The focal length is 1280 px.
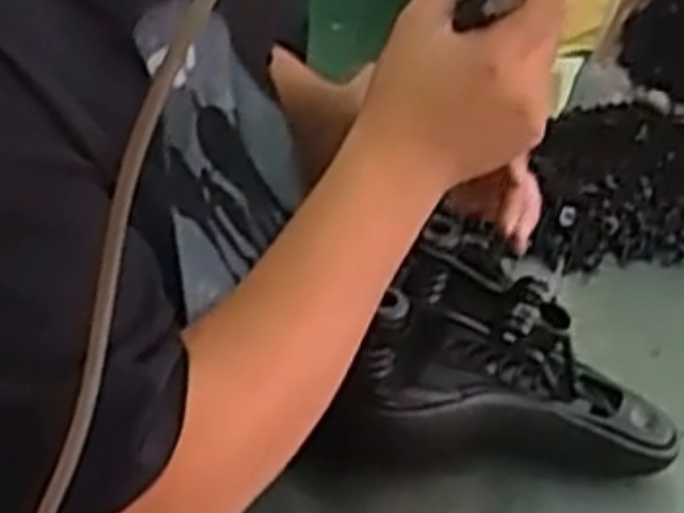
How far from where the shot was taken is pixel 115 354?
2.176 feet

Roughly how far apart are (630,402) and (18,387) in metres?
0.40

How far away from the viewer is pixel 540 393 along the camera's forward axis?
0.86 metres

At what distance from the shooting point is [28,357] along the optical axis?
680mm

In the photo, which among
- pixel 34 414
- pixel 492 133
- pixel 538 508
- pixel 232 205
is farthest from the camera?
pixel 232 205

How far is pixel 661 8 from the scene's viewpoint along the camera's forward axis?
1.23m

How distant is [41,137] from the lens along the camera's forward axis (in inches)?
26.29

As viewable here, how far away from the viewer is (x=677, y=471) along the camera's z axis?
2.827 ft

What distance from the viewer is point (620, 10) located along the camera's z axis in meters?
1.27

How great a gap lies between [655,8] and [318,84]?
361mm

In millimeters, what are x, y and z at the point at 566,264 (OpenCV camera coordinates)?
(183, 7, 1059)

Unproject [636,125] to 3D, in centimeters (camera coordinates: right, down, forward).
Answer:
(27.2, -12.1, 120.8)

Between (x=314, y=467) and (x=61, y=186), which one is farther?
(x=314, y=467)

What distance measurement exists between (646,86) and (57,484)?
0.72 metres

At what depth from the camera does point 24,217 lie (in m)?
0.68

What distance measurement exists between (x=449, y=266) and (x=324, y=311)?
0.595ft

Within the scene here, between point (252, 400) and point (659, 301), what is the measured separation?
426mm

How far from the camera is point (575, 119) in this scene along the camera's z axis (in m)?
1.27

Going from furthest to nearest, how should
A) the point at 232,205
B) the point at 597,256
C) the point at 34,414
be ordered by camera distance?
the point at 597,256
the point at 232,205
the point at 34,414

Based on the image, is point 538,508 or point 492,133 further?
point 538,508

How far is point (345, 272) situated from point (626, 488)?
0.26 m

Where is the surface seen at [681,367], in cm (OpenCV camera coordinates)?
(25.0, 8.2, 96.0)

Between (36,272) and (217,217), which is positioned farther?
(217,217)
